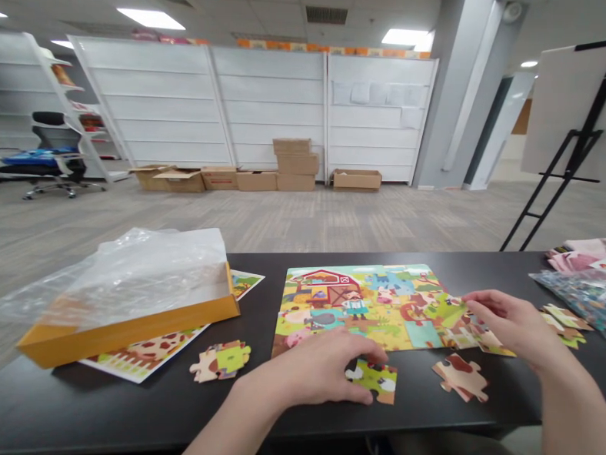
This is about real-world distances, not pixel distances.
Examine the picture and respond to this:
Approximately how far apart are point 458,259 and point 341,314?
1446 mm

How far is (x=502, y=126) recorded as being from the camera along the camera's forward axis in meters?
2.407

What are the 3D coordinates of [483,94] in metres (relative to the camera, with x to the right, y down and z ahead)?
(1.857, -1.820, 2.150)

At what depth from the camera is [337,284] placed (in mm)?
460

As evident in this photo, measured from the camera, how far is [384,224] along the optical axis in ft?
6.382

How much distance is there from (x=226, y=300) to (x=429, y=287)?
0.361 metres

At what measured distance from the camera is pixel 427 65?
85.15 inches

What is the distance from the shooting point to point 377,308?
39.0cm

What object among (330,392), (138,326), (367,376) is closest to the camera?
(330,392)

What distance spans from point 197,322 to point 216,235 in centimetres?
24.2

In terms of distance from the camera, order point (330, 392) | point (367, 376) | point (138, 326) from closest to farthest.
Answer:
point (330, 392), point (367, 376), point (138, 326)

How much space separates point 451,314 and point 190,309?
0.379 metres

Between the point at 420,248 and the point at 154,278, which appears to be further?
the point at 420,248

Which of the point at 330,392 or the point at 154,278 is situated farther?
the point at 154,278

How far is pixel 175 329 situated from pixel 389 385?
31.7cm

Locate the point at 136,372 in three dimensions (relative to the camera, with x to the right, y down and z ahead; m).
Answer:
(-0.197, 0.234, 0.334)

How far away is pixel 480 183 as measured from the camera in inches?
113.06

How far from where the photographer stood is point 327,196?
273.3 centimetres

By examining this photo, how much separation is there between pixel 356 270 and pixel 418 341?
0.693 ft

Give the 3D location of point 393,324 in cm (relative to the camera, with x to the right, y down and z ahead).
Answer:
(14.4, 20.3, 35.8)

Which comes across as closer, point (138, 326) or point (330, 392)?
point (330, 392)

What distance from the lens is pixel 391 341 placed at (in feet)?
1.079

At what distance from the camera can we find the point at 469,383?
0.260m
